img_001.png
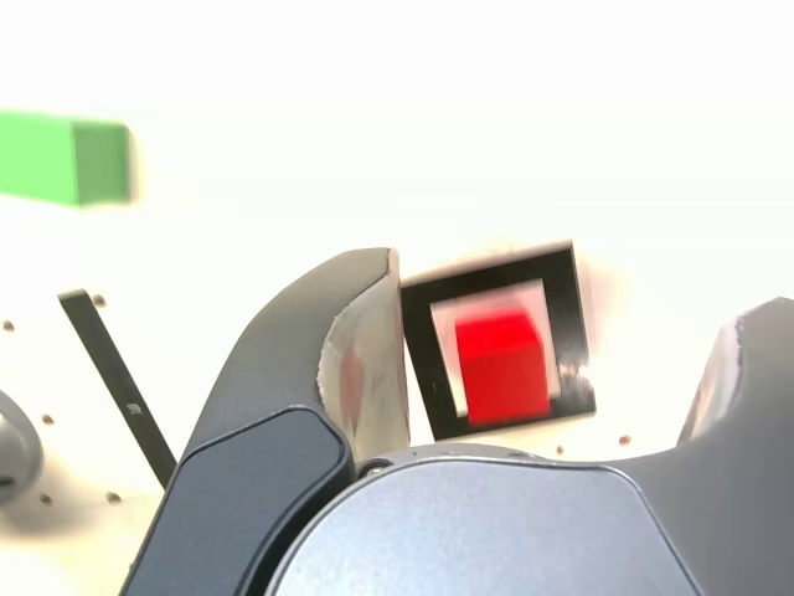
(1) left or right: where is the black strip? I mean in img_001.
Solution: left
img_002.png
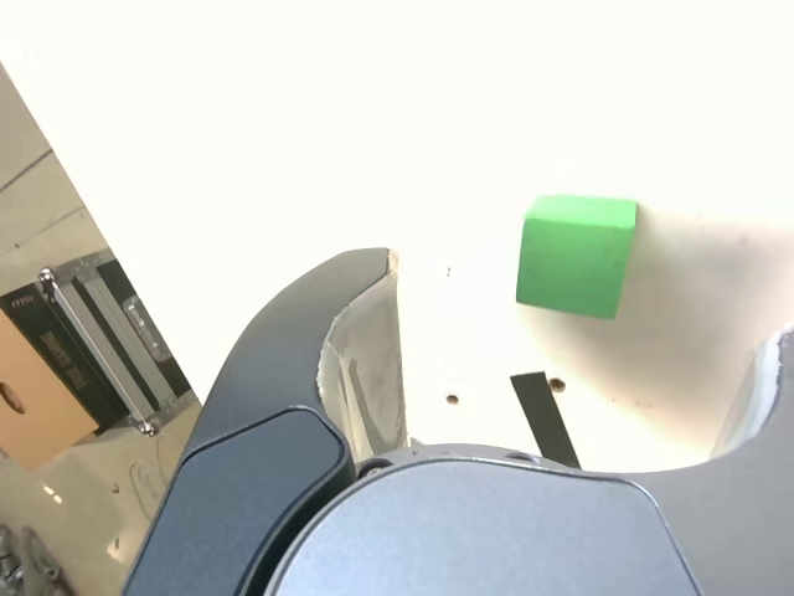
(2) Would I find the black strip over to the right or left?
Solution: right
